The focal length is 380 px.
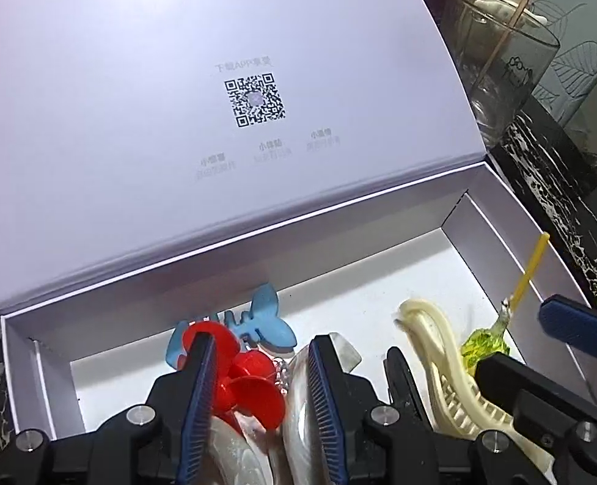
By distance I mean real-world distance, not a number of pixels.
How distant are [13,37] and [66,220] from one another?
3.07 inches

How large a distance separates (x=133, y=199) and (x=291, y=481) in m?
0.108

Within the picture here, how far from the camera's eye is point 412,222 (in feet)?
0.600

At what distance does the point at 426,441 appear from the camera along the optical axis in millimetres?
70

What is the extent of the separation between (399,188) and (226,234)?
7.4 cm

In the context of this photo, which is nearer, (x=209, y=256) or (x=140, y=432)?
(x=140, y=432)

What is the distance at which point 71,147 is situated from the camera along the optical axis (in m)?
0.104

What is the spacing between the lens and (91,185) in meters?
0.107

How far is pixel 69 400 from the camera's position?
0.122 metres

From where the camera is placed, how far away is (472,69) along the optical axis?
22.2cm

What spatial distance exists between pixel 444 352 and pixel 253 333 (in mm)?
84

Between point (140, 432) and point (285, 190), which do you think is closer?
point (140, 432)

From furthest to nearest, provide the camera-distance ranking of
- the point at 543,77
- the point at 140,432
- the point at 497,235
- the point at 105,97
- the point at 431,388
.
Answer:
the point at 543,77
the point at 497,235
the point at 431,388
the point at 105,97
the point at 140,432

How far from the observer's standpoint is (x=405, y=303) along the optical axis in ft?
0.566

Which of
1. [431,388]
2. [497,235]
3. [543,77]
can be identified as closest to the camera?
[431,388]

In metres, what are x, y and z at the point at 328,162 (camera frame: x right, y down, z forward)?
(0.011, -0.029, 0.137)

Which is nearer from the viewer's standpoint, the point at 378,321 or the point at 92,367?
the point at 92,367

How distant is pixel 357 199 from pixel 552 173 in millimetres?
250

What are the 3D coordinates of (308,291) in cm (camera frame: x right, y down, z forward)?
(0.5, 2.3, 17.7)

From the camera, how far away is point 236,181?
12.4cm

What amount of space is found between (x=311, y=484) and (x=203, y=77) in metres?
0.142

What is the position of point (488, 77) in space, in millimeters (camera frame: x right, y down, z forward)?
(137, -115, 222)

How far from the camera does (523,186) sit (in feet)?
0.843
